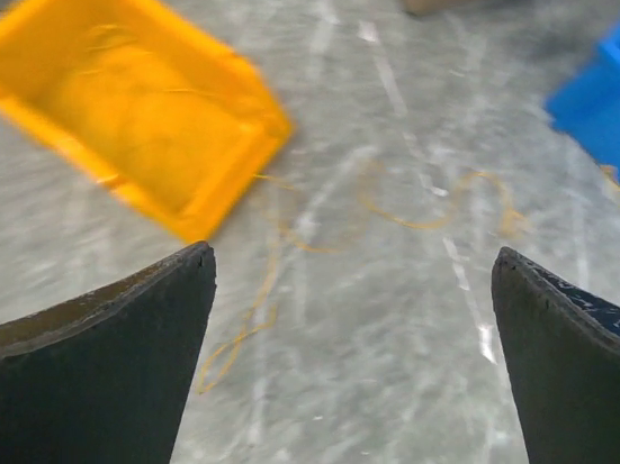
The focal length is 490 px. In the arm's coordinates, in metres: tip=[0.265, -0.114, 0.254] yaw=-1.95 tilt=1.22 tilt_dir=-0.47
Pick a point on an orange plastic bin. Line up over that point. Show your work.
Orange plastic bin: pixel (68, 149)
Going straight down, the gripper lands at: (285, 314)
Gap right in the picture ≈ -0.143 m
Gap up in the picture ≈ 0.086 m
Picture right, in the arm's axes = (cos(yaw), sin(yaw)) = (cos(-1.95), sin(-1.95)) = (-0.370, -0.929)
Picture up, in the arm's axes = (-sin(yaw), cos(yaw)) = (0.929, -0.370)
Move = gap right · picture right + gap up · picture up = -0.143 · (-0.370, -0.929) + 0.086 · (0.929, -0.370) = (0.133, 0.101) m
New position = tip + move = (0.265, -0.114) + (0.133, 0.101) = (0.398, -0.013) m
Distance to move = √(0.133² + 0.101²) = 0.167 m
Lined up before the move (within 0.02 m)? 0.167 ≥ 0.02, so no
